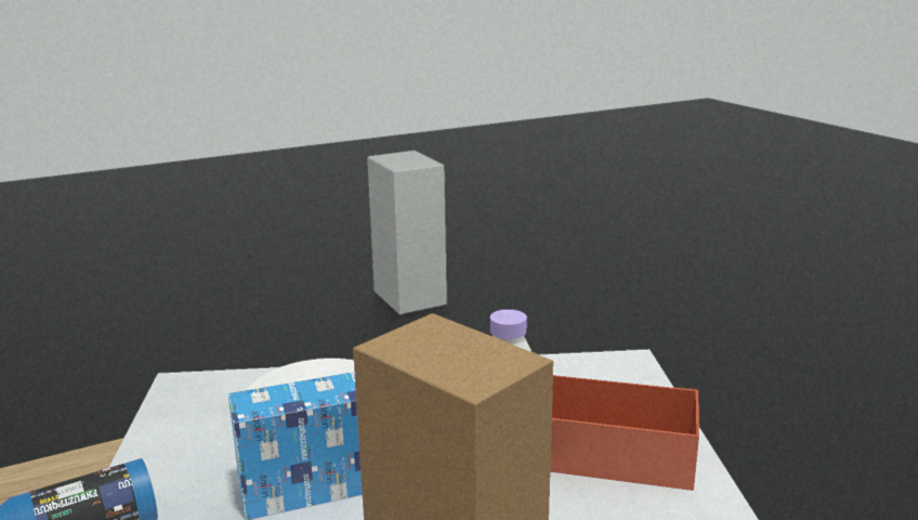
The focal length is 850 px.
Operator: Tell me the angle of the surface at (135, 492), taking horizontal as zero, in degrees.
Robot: 55°
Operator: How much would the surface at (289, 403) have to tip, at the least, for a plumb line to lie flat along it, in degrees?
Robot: 90°
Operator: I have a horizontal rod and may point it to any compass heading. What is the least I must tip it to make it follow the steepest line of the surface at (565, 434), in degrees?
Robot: 90°
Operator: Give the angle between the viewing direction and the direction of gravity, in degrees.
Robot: 69°
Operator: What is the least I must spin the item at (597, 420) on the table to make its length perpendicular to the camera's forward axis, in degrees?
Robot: 14°
